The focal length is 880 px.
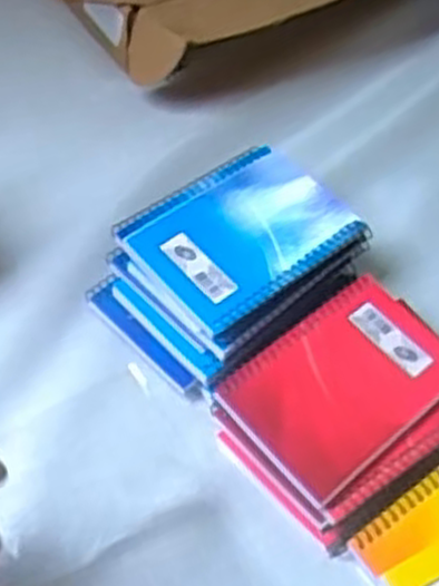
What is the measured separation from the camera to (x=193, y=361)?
51.8cm

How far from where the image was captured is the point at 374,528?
484 mm

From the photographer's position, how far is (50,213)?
1.834ft

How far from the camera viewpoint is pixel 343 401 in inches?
20.31

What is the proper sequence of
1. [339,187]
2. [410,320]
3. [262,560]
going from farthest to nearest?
[339,187] > [410,320] > [262,560]

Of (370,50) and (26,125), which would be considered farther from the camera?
(370,50)

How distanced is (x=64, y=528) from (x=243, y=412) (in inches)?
4.47

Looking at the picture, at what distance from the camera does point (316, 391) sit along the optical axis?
1.691ft

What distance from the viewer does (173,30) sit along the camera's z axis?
58.6 centimetres

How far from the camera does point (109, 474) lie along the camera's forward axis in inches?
19.15

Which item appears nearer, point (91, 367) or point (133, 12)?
point (91, 367)

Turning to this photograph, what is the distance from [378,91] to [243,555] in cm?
36.3

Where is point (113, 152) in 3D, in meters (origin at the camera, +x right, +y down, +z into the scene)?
(-0.073, -0.097, 0.601)

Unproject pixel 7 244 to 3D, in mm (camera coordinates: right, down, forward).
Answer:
(-134, -30, 549)

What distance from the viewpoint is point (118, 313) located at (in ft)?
1.751

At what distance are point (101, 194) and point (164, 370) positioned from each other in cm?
12.7

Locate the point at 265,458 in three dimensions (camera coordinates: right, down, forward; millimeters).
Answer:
(24, 88, 496)

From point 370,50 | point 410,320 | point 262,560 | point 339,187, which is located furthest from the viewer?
point 370,50

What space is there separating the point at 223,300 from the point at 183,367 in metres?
0.045

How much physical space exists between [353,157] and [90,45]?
213 mm

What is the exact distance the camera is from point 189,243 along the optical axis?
1.739 feet

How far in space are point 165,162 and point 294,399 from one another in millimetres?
195

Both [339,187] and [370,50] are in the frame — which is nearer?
[339,187]
